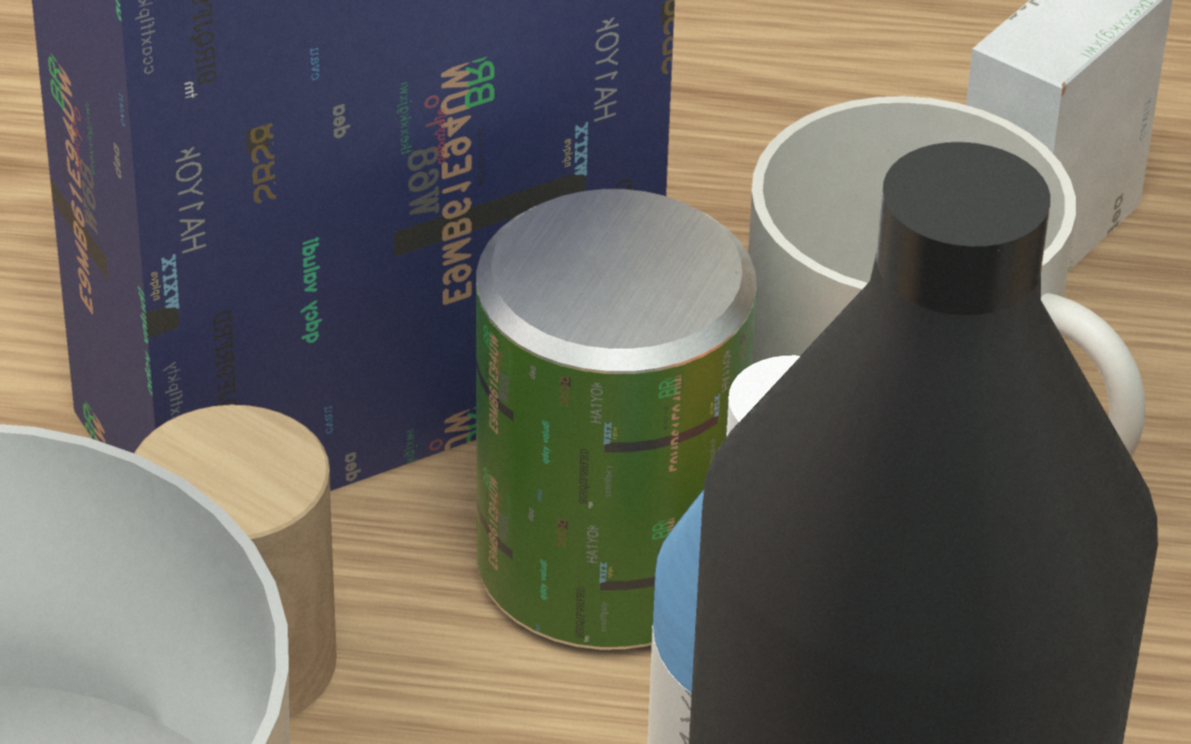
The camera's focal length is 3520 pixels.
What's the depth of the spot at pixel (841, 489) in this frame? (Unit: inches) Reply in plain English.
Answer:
From where the picture was taken, the spot at pixel (841, 489) is about 25.4 inches away.
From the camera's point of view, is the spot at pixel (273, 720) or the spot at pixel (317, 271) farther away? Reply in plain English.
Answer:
Between the spot at pixel (317, 271) and the spot at pixel (273, 720), the one lying at greater depth is the spot at pixel (317, 271).
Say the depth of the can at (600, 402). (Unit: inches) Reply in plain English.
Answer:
The distance between the camera and the can at (600, 402) comes out to 35.7 inches.
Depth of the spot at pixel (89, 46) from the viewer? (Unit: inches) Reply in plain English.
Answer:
The picture puts the spot at pixel (89, 46) at a depth of 35.8 inches.
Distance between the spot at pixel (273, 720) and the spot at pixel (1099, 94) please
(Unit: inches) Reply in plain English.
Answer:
The distance separating the spot at pixel (273, 720) and the spot at pixel (1099, 94) is roughly 14.4 inches.
